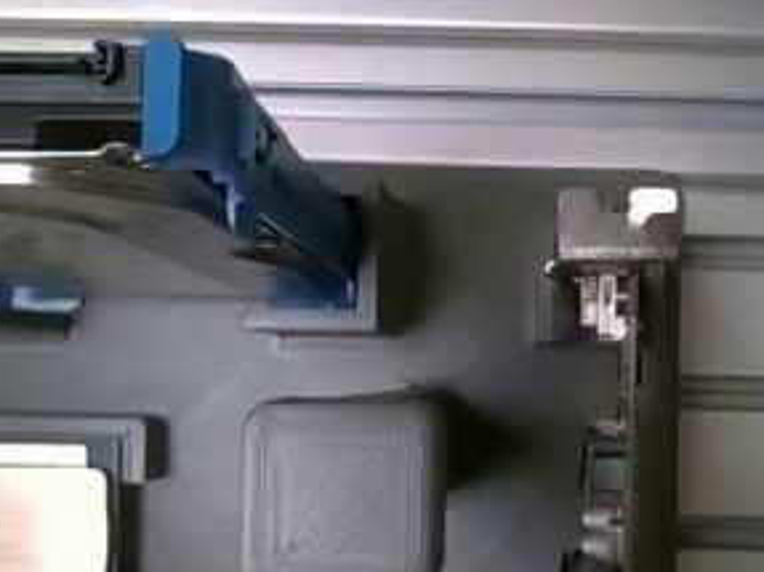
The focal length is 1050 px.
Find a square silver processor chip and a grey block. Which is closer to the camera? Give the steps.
Square silver processor chip: pixel (27, 525), depth: about 27.5 cm
Grey block: pixel (342, 512), depth: about 14.9 cm
Depths: 14.9 < 27.5
Answer: grey block
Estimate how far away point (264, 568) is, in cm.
15.0
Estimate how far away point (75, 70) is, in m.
0.142
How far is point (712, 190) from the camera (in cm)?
29.8
